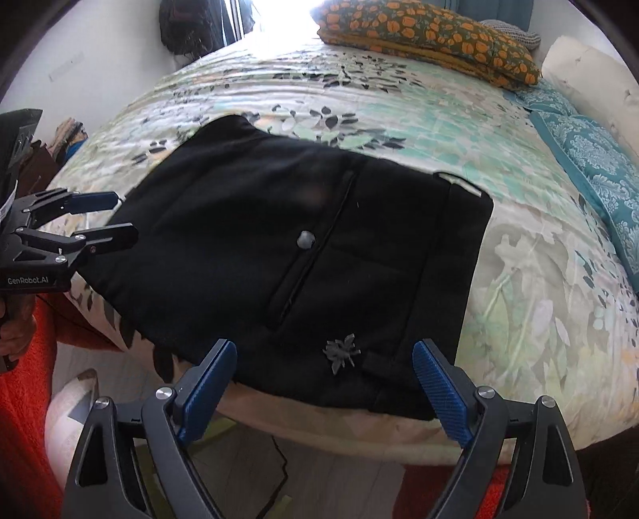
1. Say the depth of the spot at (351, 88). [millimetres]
433 millimetres
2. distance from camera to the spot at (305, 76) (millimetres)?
461 millimetres
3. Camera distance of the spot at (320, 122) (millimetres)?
332 millimetres
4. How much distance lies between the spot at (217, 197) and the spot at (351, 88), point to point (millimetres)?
469 millimetres
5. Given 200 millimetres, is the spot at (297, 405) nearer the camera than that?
Yep
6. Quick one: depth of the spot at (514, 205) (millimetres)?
246 millimetres
